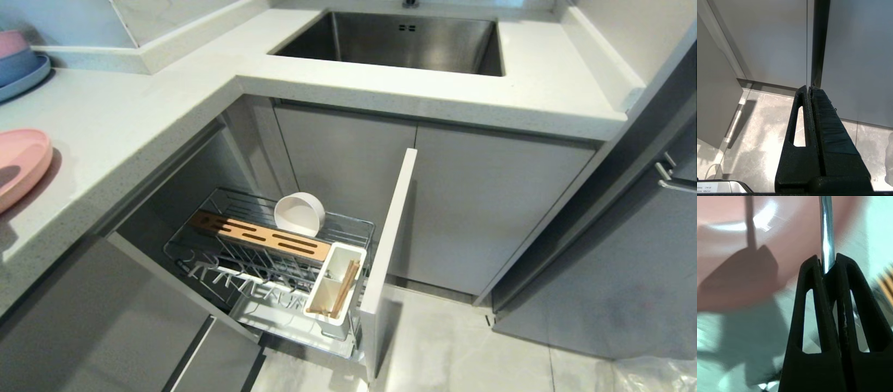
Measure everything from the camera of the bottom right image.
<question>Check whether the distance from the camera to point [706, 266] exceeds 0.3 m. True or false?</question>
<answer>false</answer>
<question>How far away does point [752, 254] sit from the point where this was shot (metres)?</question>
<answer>~0.186 m</answer>
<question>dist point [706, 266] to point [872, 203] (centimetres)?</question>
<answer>~12.6 cm</answer>
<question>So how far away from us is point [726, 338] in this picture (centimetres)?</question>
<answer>~19.5 cm</answer>
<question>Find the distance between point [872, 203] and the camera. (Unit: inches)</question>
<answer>~8.2 in</answer>
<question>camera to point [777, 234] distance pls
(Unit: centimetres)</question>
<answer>~18.7 cm</answer>
